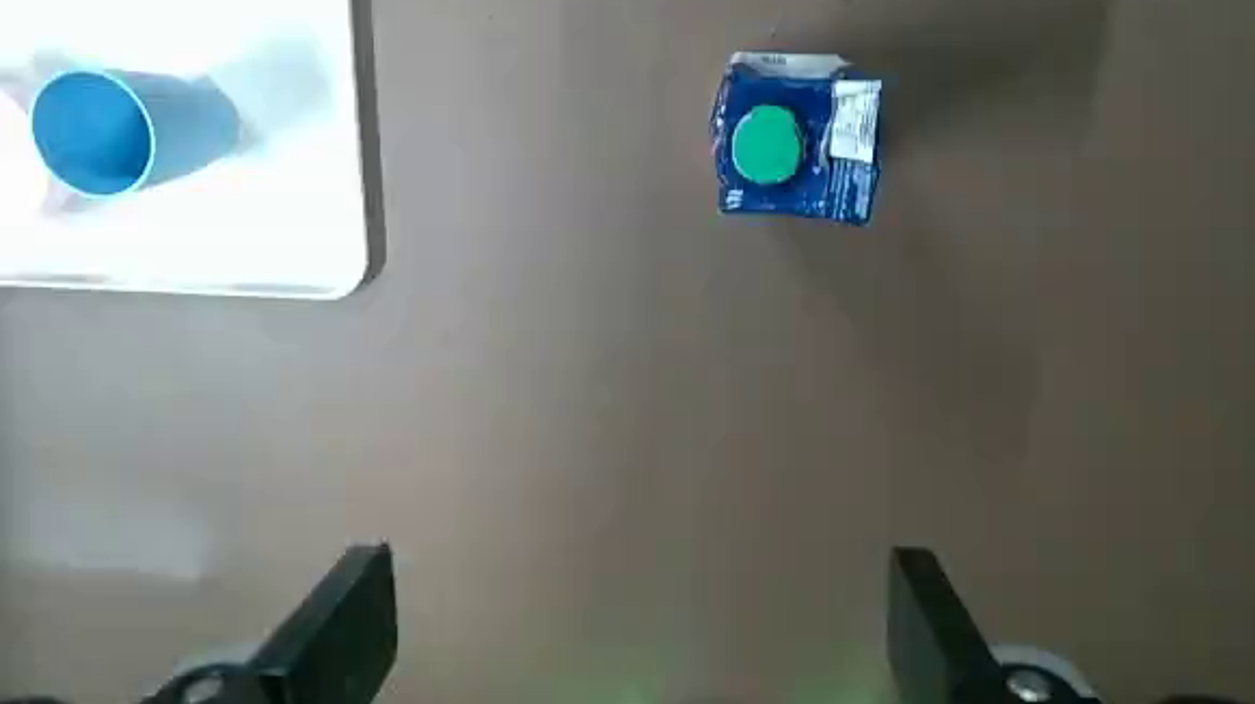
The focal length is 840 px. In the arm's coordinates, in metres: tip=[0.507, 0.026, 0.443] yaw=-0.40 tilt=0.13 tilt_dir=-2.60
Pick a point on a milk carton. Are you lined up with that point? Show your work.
Milk carton: pixel (795, 139)
Spot straight below the gripper: (732, 204)
Error right in the picture ≈ 0.035 m
Error up in the picture ≈ 0.058 m
Picture right, in the arm's axes = (cos(yaw), sin(yaw)) = (cos(-0.40), sin(-0.40)) = (0.921, -0.389)
Picture up, in the arm's axes = (-sin(yaw), cos(yaw)) = (0.389, 0.921)
Move = error right × picture right + error up × picture up = 0.035 × (0.921, -0.389) + 0.058 × (0.389, 0.921) = (0.055, 0.040) m
New position = tip + move = (0.507, 0.026) + (0.055, 0.040) = (0.562, 0.066) m
Length of the move = √(0.055² + 0.040²) = 0.068 m
Lined up (within 0.02 m)? 0.068 ≥ 0.02, so no
